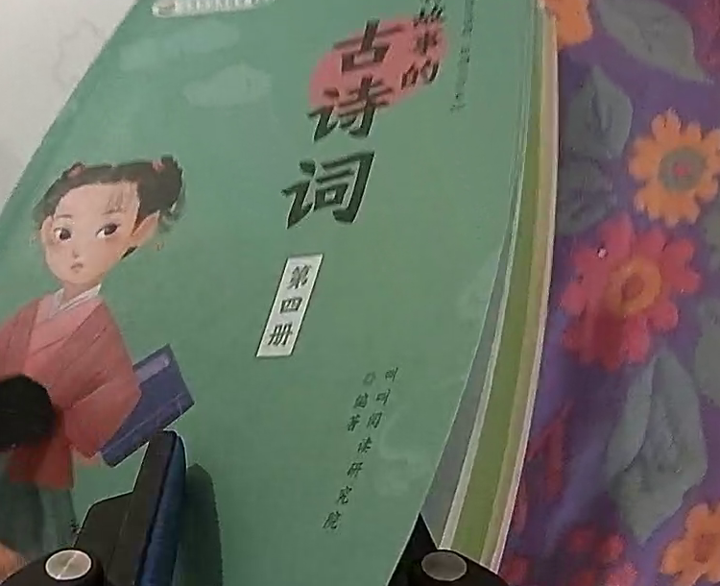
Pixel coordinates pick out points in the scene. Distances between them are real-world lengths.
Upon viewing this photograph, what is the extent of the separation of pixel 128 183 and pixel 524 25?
0.423 ft

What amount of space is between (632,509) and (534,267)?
0.241 feet

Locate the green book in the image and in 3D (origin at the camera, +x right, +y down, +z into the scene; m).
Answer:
(308, 217), at (-0.012, -0.018, 0.144)

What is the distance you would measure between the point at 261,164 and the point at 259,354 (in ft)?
0.194

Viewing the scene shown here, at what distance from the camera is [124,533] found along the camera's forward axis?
80 millimetres

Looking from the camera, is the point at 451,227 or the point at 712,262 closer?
the point at 451,227

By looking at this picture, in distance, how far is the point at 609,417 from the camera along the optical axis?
0.515 ft

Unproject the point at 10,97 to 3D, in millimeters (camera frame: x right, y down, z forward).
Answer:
(-230, -135, 333)

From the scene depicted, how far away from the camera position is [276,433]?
0.112m

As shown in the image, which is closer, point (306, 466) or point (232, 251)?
point (306, 466)

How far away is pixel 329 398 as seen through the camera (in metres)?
0.113

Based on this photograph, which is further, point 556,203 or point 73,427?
point 556,203

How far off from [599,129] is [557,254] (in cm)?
5.1

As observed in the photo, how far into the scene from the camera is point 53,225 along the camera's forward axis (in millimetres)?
174

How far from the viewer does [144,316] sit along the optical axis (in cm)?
14.7

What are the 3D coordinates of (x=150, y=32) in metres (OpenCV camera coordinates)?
(-0.083, -0.109, 0.218)

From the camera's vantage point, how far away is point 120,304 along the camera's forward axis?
152 mm

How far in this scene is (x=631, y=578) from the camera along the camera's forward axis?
138mm
